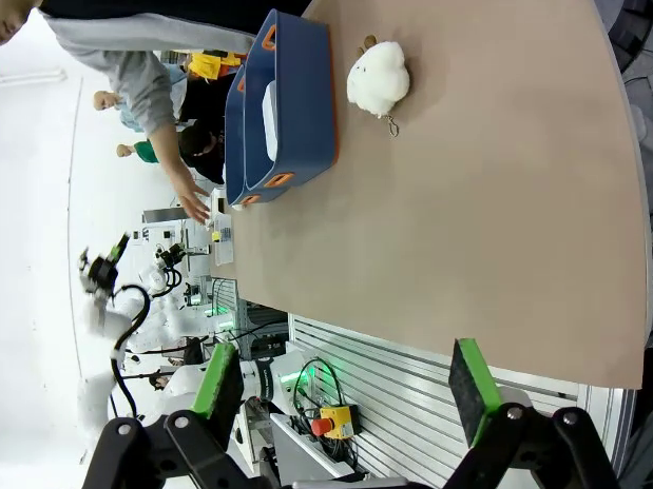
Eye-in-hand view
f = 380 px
far object the spot at column 96, row 174 vs the spot at column 408, row 310: the spot at column 96, row 174
depth at the spot at column 570, row 449: 0.07 m
measured distance the spot at column 96, row 174 to the spot at column 75, row 436: 3.57 m
spatial distance the spot at column 570, row 449 to the spot at column 56, row 309: 5.36 m
distance between the spot at column 285, row 388 and the spot at column 408, row 310: 0.72 m
nearer to lens (the spot at column 207, row 65 / the spot at column 285, row 388): the spot at column 285, row 388
depth of the spot at column 75, row 436: 3.88 m
